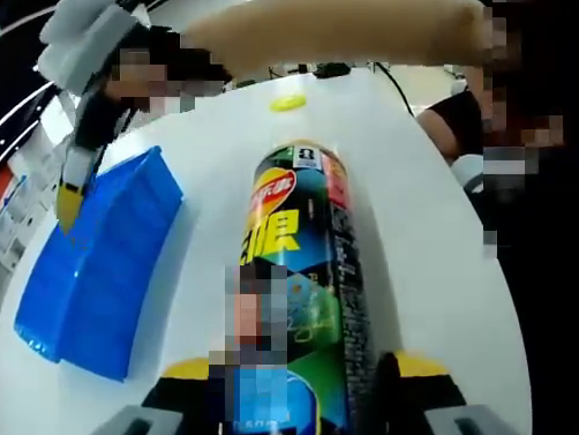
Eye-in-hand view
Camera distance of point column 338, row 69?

About 52 cm

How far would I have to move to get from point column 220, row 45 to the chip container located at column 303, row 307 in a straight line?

About 17 cm

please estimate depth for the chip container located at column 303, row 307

About 9 cm

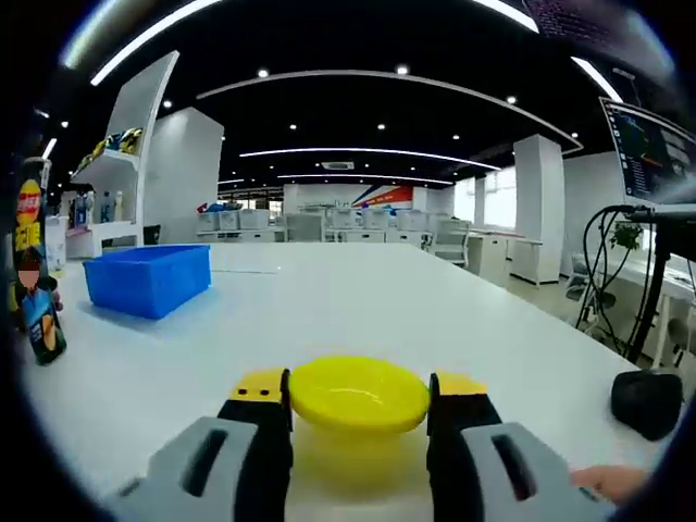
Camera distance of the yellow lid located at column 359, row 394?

About 9 cm

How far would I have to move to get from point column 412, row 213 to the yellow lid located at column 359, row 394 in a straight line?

About 252 cm

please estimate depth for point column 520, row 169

About 328 cm

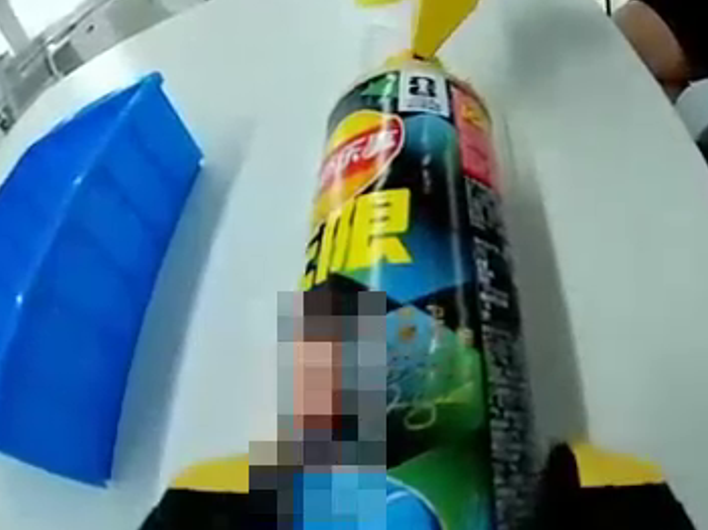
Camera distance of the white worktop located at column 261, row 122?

About 29 cm

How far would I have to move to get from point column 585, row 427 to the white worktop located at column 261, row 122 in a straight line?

About 27 cm

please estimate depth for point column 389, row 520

About 7 cm

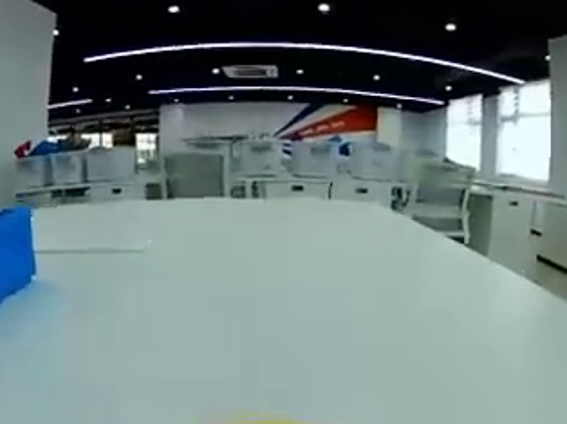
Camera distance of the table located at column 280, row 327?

About 27 cm

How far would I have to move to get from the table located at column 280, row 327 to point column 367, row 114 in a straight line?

About 646 cm

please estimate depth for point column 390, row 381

About 19 cm

